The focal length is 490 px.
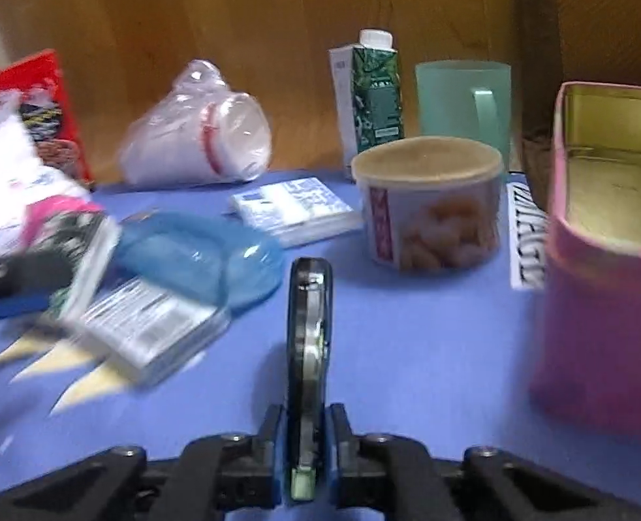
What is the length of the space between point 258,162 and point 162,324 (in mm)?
257

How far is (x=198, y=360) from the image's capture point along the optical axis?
0.761 feet

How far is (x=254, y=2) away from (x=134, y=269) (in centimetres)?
32.3

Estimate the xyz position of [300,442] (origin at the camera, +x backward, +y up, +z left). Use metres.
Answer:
(-0.129, -0.051, 0.005)

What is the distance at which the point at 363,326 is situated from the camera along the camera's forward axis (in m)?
0.246

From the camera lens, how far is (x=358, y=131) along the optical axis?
387mm

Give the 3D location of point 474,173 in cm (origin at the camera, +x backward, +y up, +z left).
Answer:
(-23.7, 4.5, -7.8)

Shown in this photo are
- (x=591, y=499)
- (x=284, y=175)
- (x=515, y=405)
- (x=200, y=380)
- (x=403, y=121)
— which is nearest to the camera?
(x=591, y=499)

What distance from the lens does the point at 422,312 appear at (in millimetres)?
246

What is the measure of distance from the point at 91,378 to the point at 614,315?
0.240m

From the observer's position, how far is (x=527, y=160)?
15.18 inches

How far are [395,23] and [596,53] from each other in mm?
186

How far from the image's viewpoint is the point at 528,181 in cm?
35.6

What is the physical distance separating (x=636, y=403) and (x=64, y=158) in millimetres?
570

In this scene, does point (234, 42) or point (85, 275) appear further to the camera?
point (234, 42)

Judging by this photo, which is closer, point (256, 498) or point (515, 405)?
point (256, 498)

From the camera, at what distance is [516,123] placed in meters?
0.408

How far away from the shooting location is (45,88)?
1.506 ft

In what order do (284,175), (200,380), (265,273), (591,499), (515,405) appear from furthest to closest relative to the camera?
(284,175) → (265,273) → (200,380) → (515,405) → (591,499)

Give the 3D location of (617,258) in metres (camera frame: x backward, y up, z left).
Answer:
(-0.118, 0.002, -0.083)

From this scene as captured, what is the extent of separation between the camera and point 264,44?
47.7 centimetres

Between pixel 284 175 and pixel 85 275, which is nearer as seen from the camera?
pixel 85 275

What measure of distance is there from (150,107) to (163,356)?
444 mm
